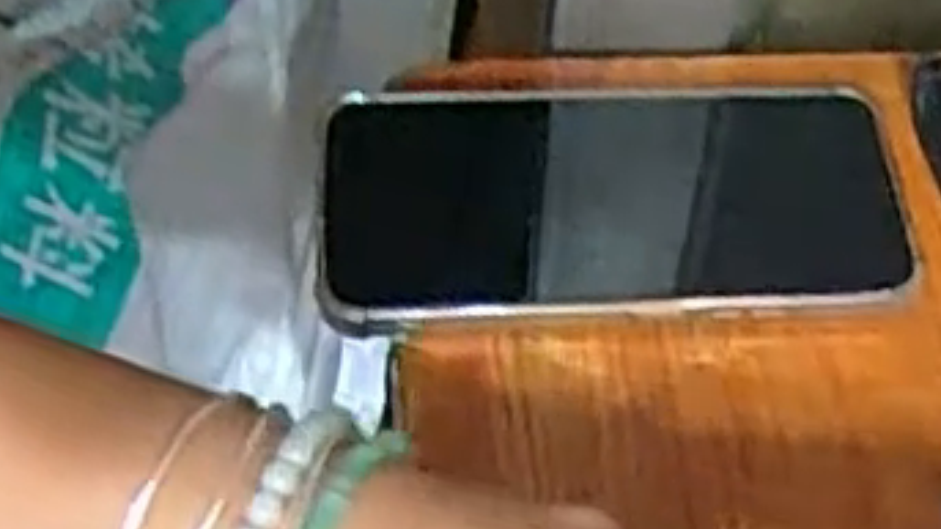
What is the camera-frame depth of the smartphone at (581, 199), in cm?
47.2
